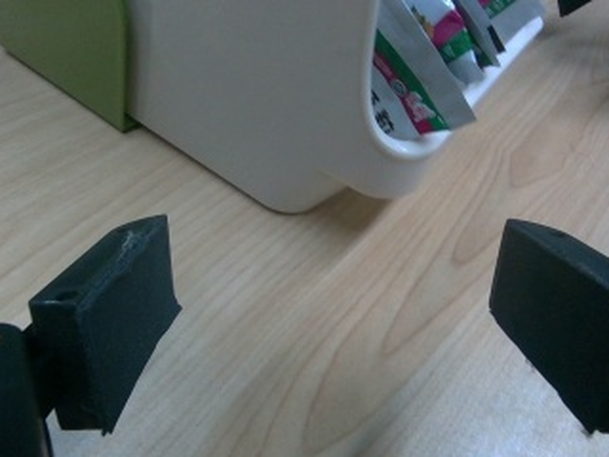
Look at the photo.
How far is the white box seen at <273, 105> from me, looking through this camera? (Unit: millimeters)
128 mm, roughly.
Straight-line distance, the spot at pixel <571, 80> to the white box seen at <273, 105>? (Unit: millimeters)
Approximately 226 mm.
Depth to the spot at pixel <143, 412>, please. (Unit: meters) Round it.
It's about 0.12 m away.
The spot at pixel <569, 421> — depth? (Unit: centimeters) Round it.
That's 13 cm.
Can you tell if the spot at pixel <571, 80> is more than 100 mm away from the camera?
Yes.
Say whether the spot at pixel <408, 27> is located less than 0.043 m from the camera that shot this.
No.
